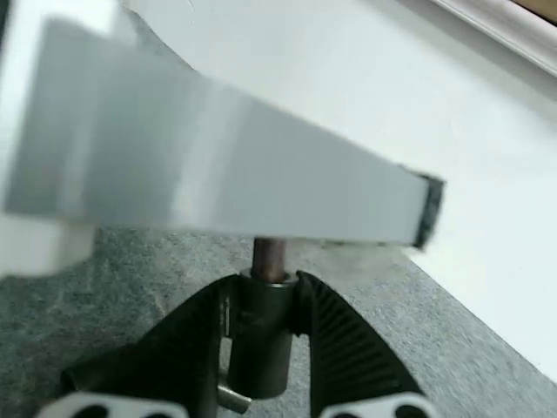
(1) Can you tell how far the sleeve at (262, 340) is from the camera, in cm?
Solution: 12.2 cm
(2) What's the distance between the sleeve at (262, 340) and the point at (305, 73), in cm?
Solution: 43.1 cm
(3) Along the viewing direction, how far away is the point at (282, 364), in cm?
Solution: 12.7 cm
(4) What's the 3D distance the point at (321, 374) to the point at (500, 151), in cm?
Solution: 38.6 cm
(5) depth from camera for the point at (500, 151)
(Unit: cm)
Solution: 39.8 cm
